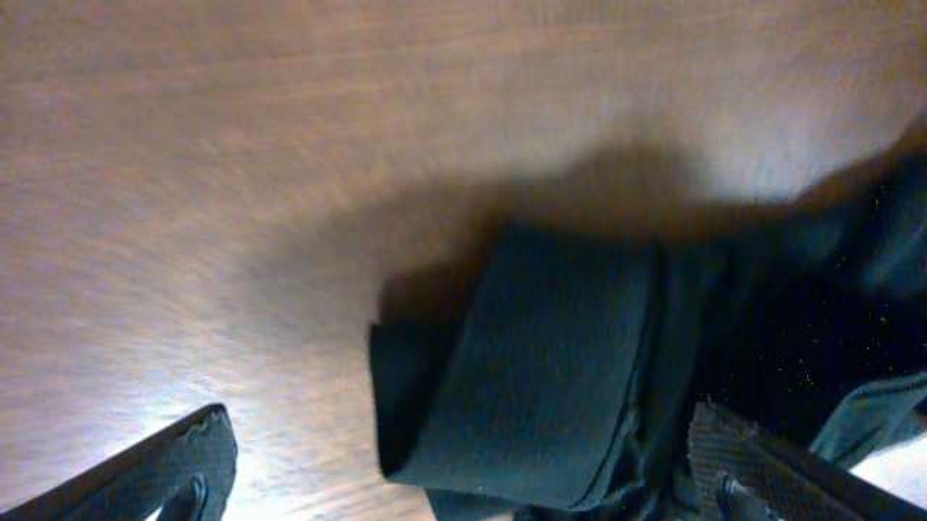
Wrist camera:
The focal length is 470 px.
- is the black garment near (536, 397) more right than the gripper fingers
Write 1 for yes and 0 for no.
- 1
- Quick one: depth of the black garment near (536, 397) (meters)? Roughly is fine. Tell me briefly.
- Depth: 0.15 m.
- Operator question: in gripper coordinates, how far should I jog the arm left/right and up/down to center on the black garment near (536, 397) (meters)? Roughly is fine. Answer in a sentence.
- Move the gripper 0.02 m right and 0.03 m down.
